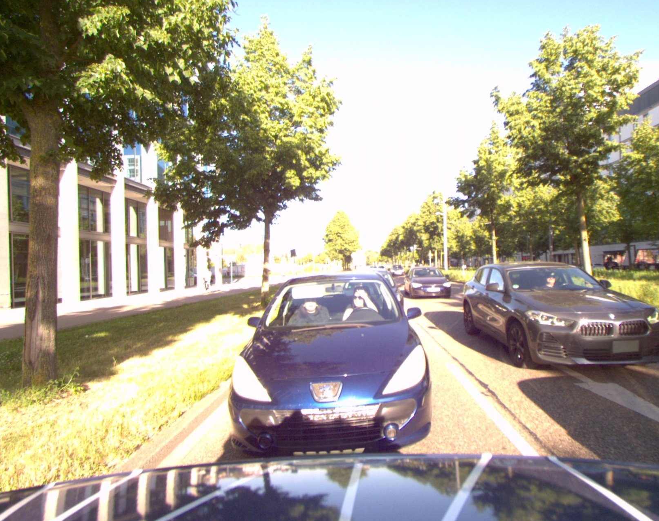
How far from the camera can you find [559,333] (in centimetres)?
439

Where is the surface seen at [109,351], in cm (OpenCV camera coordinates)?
(-444, 188, 802)

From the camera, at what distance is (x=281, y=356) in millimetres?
3379

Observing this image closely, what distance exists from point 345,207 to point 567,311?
2410 inches

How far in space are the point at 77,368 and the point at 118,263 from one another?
18.5m

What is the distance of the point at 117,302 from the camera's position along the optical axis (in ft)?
66.9

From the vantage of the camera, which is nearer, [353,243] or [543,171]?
[543,171]

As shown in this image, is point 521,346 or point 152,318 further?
point 152,318

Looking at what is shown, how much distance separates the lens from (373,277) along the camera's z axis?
432 inches

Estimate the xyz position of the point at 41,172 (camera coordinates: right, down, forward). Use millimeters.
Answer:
(-3264, -1004, 4611)

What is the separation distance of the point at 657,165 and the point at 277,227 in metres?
23.3

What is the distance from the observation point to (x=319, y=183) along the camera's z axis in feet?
44.4

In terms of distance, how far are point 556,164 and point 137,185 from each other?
2427 cm

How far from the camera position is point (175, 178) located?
44.1 feet

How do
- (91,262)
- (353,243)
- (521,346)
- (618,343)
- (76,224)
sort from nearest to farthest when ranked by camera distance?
(618,343), (521,346), (76,224), (91,262), (353,243)

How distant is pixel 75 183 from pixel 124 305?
6930mm

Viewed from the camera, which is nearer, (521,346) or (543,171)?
(521,346)

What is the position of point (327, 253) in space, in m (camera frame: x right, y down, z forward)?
(0.04, -0.94, 54.36)

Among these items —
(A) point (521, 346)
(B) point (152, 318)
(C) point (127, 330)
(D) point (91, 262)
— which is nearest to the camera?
(A) point (521, 346)

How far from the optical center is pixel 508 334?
5.38 m

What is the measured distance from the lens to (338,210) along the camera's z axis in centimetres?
5459

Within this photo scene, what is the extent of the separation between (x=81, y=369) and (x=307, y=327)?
15.2ft

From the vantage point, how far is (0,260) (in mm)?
16143
